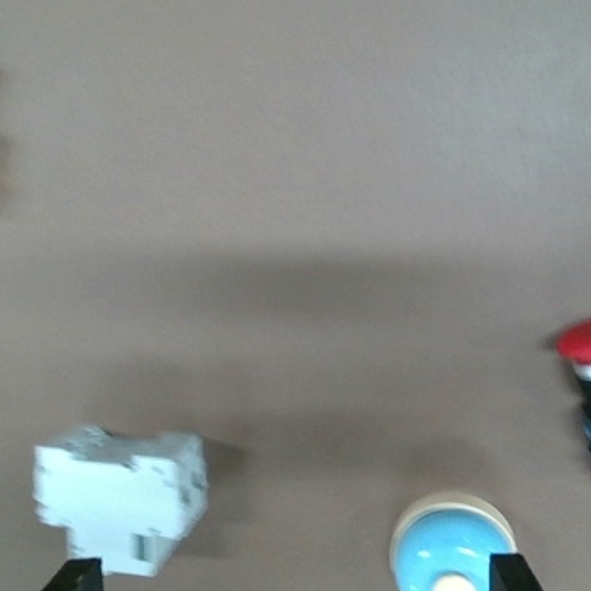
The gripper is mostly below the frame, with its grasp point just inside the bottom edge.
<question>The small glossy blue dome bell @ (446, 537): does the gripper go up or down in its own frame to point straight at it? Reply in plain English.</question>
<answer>In gripper coordinates, the vertical direction toward the small glossy blue dome bell @ (446, 537) is down.</answer>
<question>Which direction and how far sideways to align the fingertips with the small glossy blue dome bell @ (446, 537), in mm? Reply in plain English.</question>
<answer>The side-to-side move that centers the gripper on the small glossy blue dome bell @ (446, 537) is 64 millimeters right.</answer>
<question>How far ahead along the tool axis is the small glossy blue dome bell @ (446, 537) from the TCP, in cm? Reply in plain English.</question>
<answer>Along where the gripper points, the separation between its tips and the small glossy blue dome bell @ (446, 537) is 14.5 centimeters.</answer>
